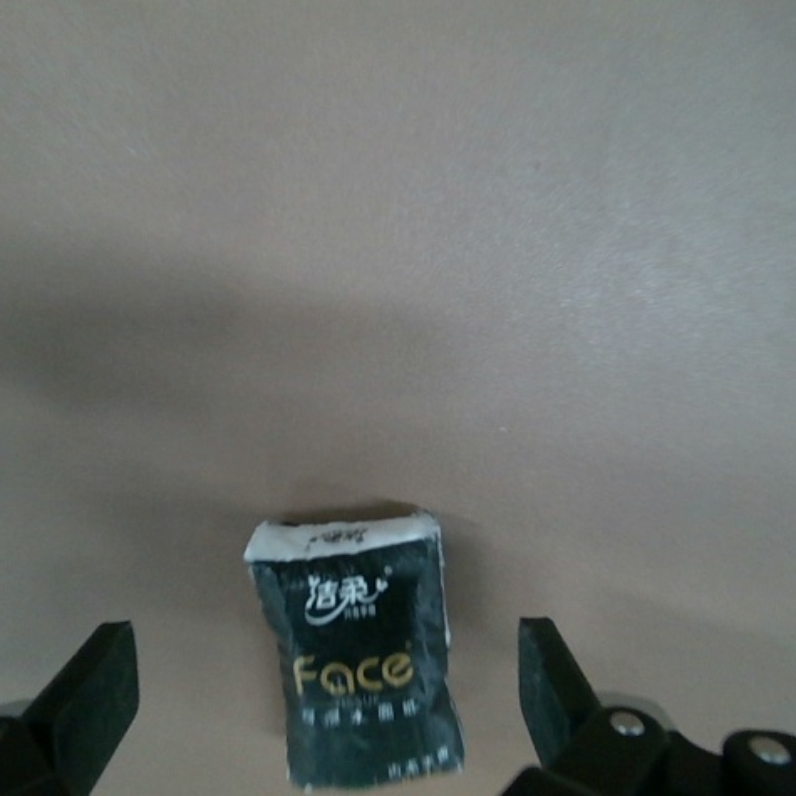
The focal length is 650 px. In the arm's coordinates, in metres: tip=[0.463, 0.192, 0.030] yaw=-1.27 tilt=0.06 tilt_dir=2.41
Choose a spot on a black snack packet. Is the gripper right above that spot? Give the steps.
Black snack packet: pixel (359, 654)
Where the gripper would land: (328, 632)
Offset right in the image ~ 0.009 m
Offset up in the image ~ -0.003 m
Image right, in the arm's axes = (cos(yaw), sin(yaw)) = (cos(-1.27), sin(-1.27)) = (0.296, -0.955)
Image up, in the arm's axes = (-sin(yaw), cos(yaw)) = (0.955, 0.296)
Move = offset right * image right + offset up * image up = 0.009 * (0.296, -0.955) + (-0.003) * (0.955, 0.296) = (0.000, -0.009) m
Goal = tip + move = (0.463, 0.192) + (0.000, -0.009) = (0.463, 0.183) m
Distance to move = sqrt(0.000**2 + (-0.009)**2) = 0.009 m
Lined up (within 0.02 m)? 0.009 < 0.02, so yes
